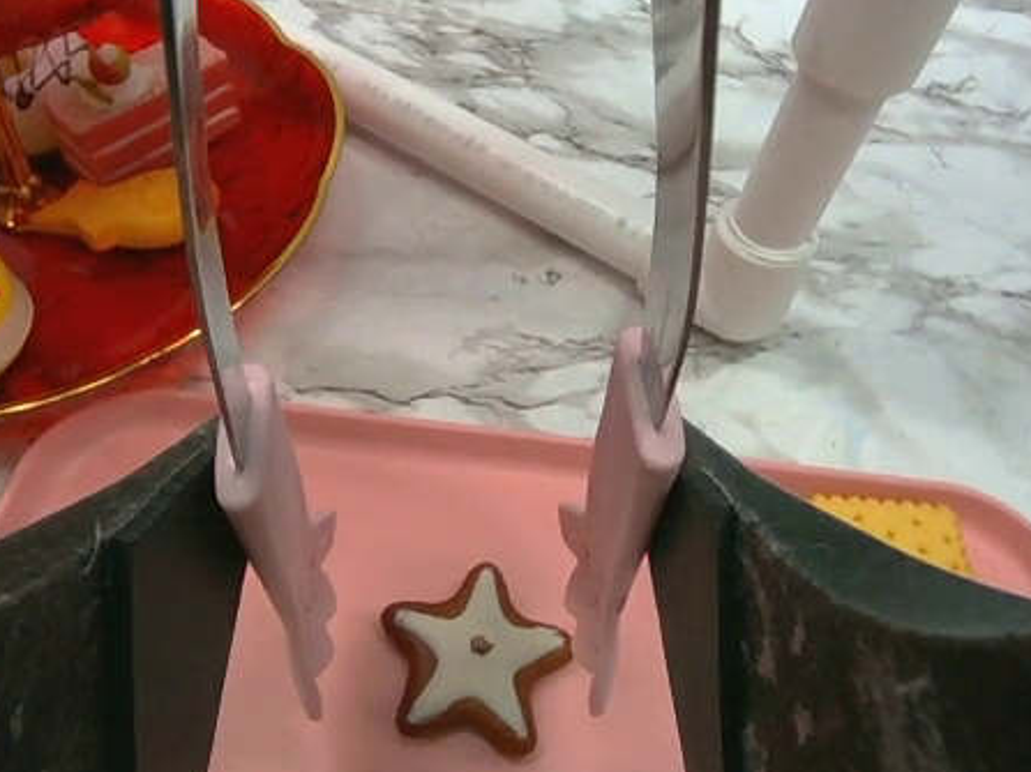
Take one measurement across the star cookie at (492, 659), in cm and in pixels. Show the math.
Real size ~ 4.4 cm
Edges: (388, 638), (553, 672)
Size in the image = sqrt((553 - 388)**2 + (672 - 638)**2) = 168 px
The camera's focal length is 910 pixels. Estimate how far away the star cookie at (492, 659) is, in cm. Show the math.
Depth = focal length * real size / size in the image = 910 * 4.4 / 168 = 23.8 cm
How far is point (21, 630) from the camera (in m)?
0.067
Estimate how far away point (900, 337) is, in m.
0.332
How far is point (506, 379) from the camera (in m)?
0.306
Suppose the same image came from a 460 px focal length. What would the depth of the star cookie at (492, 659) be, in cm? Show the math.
Depth = focal length * real size / size in the image = 460 * 4.4 / 168 = 12.0 cm
